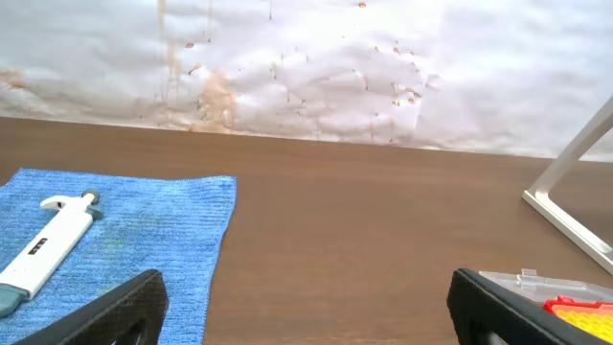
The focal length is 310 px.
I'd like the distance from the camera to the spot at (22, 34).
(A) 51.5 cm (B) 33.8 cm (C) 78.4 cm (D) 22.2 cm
A

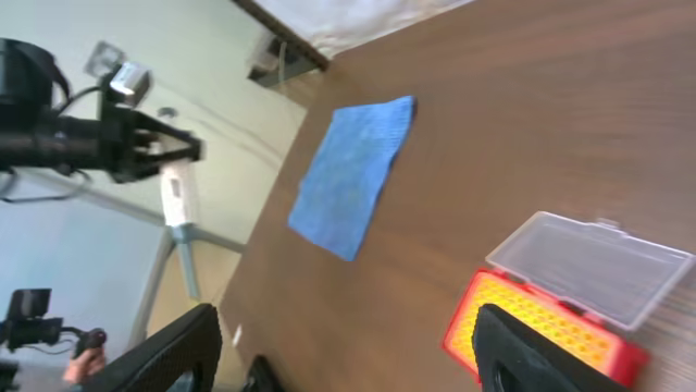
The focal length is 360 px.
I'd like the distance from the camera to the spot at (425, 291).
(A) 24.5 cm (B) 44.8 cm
B

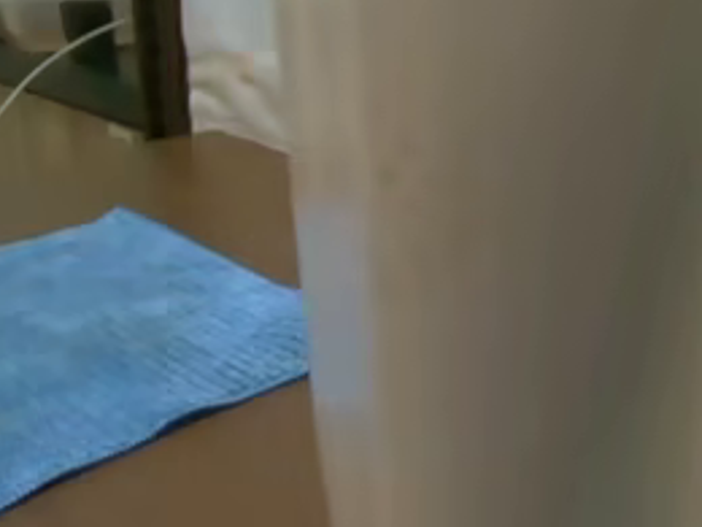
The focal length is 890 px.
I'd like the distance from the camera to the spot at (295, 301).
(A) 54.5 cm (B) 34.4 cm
A

